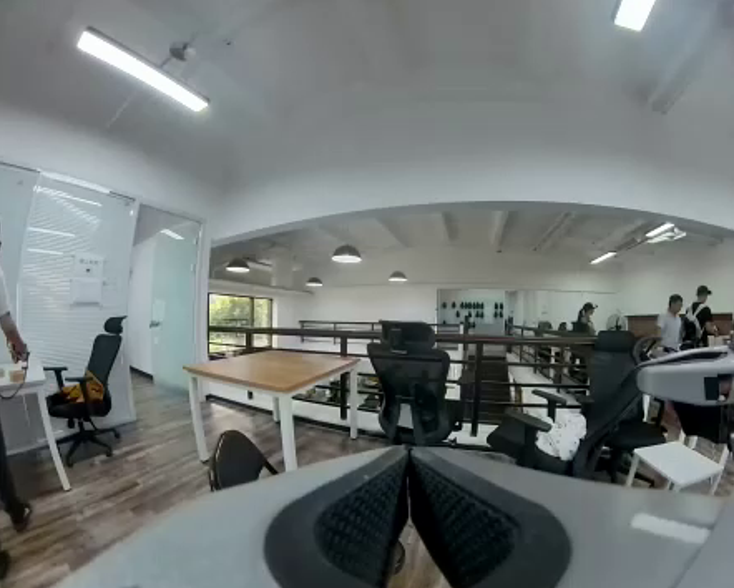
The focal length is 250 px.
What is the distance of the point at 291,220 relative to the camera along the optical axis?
9.315ft

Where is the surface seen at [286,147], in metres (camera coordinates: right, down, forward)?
(-1.071, -1.900, 3.046)

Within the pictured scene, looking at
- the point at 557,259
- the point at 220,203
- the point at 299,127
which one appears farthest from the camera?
the point at 557,259

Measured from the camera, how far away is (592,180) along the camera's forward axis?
5.232 ft

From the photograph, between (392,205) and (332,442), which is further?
(392,205)

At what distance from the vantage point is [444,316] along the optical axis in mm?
4535

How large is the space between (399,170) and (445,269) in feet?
9.163

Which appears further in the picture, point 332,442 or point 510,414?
point 332,442

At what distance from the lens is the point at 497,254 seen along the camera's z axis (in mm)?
4415

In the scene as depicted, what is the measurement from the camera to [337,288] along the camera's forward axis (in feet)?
18.242

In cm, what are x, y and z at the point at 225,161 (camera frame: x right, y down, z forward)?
(-218.1, -201.8, 347.4)

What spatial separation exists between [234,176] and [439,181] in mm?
2961

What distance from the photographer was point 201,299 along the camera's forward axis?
10.570 ft

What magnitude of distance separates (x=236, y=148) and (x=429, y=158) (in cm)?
301.6

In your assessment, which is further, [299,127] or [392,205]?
[299,127]

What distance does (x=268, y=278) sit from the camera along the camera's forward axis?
5650 mm

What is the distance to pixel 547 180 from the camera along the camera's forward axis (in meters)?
1.768

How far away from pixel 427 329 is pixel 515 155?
1872 millimetres

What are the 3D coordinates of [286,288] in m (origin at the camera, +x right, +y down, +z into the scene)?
(-1.771, -0.143, 5.508)

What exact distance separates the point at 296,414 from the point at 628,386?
9.418ft

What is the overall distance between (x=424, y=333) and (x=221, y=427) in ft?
7.799

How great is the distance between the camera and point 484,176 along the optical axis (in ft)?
6.577

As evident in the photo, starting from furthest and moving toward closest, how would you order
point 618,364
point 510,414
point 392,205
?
point 392,205 → point 618,364 → point 510,414
